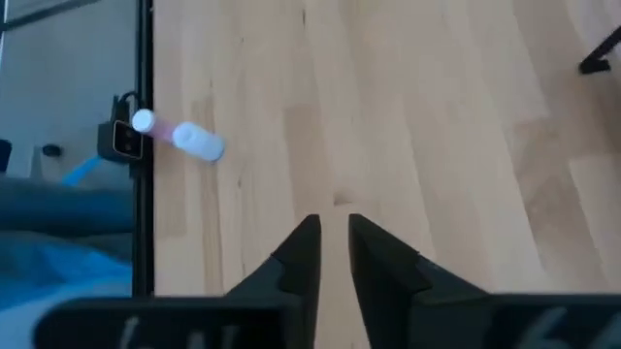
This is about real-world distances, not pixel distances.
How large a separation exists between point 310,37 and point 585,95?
30.6 cm

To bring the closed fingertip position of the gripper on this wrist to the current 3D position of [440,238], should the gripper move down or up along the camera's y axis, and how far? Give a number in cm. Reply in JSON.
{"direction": "down", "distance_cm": 4.7}

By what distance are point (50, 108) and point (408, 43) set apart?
6.400 feet

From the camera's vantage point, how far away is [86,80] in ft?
5.32

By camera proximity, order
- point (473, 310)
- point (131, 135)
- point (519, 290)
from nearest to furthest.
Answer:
1. point (473, 310)
2. point (519, 290)
3. point (131, 135)

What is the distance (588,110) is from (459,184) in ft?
0.47

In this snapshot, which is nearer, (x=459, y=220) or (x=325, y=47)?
(x=459, y=220)

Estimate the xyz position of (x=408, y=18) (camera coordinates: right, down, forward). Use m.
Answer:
(0.119, -0.187, 0.379)

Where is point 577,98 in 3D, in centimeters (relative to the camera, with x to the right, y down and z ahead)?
(27.2, -7.7, 31.6)

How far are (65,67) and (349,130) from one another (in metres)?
1.96

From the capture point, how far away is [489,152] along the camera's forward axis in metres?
0.33

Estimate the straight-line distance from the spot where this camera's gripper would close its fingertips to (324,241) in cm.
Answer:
24.5

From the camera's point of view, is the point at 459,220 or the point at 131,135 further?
the point at 131,135

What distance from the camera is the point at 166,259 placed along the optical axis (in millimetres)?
391

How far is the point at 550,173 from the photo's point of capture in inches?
12.14

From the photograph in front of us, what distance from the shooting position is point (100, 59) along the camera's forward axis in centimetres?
162.8

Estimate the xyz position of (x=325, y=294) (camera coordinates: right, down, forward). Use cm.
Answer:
(1.8, 12.7, 33.6)

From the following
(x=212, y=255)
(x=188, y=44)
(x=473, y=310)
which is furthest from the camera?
(x=188, y=44)

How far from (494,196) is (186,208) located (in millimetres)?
351

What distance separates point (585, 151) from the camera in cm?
30.5

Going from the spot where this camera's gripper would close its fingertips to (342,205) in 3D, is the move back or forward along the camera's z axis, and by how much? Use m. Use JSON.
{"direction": "forward", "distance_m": 0.242}

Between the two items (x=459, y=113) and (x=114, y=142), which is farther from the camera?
(x=114, y=142)

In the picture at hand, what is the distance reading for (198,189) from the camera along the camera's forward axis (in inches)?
15.75

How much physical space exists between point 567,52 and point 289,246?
0.40m

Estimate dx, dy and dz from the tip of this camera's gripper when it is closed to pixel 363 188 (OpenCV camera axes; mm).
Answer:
(49, -3, 241)

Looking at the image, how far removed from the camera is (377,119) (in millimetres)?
362

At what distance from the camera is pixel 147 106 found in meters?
0.45
